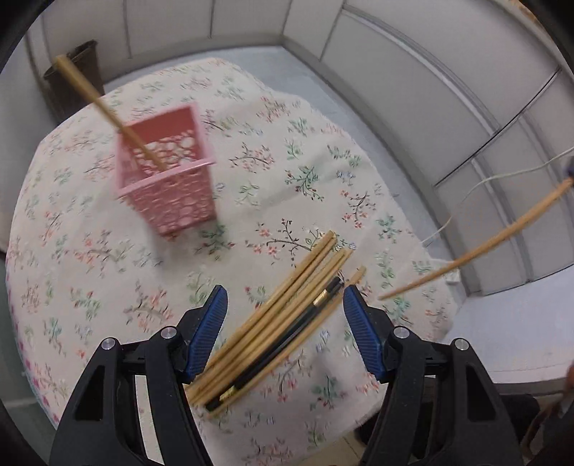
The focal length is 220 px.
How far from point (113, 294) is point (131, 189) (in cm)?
13.3

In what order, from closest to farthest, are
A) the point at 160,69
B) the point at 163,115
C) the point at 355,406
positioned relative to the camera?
the point at 163,115 → the point at 355,406 → the point at 160,69

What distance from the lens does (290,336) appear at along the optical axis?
201mm

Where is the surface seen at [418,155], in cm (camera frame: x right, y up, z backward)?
(44.2, 26.7, -61.5)

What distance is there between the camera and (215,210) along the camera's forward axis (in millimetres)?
231

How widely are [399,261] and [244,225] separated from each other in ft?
0.653

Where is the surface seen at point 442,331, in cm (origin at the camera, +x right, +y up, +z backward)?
(22.4, -14.0, -23.8)

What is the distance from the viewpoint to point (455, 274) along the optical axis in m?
0.590

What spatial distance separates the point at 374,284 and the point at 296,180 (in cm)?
15.6

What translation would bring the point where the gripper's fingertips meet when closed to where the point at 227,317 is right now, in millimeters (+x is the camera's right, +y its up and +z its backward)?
(-57, -45, -67)

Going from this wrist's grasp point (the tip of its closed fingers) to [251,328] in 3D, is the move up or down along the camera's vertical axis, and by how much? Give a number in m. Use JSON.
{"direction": "down", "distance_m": 0.054}

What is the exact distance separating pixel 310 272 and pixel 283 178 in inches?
4.52

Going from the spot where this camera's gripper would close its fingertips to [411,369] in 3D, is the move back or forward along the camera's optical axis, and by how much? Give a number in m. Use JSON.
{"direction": "back", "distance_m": 0.077}

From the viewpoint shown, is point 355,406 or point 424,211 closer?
point 355,406

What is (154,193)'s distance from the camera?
0.138 m

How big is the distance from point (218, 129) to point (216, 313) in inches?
10.17

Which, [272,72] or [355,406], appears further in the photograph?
[272,72]

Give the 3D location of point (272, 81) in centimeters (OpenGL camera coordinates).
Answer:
(-5.9, 63.9, -76.2)

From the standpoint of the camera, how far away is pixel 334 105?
30.69 inches

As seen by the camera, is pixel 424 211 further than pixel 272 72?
No

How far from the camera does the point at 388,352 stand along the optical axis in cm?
6.7

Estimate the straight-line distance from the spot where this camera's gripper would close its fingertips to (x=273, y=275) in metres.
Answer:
0.092

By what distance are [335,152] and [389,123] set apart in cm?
55.3

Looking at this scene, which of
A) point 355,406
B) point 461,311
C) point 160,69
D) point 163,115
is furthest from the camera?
point 160,69

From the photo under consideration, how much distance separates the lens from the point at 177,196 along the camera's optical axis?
160 millimetres

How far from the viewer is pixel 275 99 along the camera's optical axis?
313 millimetres

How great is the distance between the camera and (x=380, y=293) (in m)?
0.240
